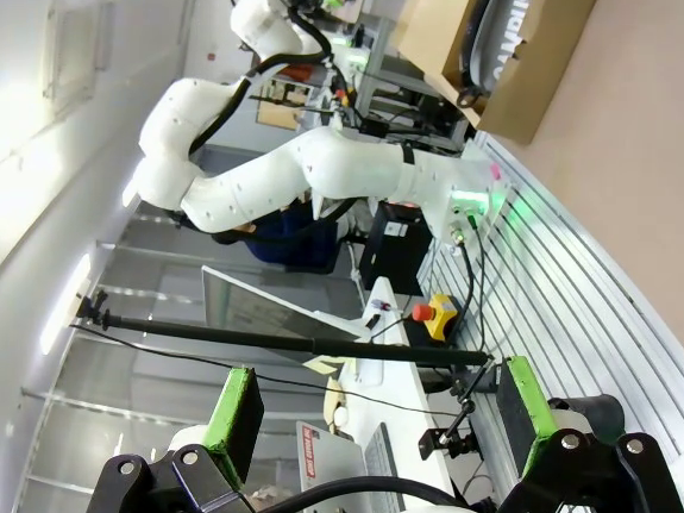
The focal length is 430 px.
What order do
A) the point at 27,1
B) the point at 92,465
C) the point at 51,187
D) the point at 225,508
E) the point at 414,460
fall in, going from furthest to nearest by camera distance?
the point at 51,187, the point at 92,465, the point at 27,1, the point at 414,460, the point at 225,508

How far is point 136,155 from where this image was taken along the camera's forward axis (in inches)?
163.45

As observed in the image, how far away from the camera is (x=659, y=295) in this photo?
12.36 inches

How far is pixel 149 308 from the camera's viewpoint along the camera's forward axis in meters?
3.502

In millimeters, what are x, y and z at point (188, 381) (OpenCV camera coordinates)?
(-1120, 905, 2943)

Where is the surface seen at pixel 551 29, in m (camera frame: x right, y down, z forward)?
(0.249, -0.274, 0.430)

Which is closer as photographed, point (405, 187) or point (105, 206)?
point (405, 187)

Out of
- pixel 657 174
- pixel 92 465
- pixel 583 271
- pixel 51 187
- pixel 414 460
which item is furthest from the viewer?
pixel 51 187

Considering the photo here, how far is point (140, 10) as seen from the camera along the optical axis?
3.201 meters

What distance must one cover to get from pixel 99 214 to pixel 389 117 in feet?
8.546

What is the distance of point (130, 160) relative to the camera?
13.065ft

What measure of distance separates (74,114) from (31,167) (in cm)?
63.5

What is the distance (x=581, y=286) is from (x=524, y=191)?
9.56 inches

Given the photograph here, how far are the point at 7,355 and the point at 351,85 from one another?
266.1cm

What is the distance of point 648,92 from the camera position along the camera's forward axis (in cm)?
33.5

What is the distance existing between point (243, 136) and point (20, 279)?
11.683ft

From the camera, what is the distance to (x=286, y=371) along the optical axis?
3416mm

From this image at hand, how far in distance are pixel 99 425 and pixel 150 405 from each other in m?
0.400

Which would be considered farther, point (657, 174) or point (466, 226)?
point (466, 226)

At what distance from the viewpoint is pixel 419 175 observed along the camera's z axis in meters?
0.845

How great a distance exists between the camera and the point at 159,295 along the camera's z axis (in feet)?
11.964

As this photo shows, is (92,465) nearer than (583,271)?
No

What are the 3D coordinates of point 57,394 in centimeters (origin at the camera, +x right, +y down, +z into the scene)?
(-194.8, 93.2, 241.8)
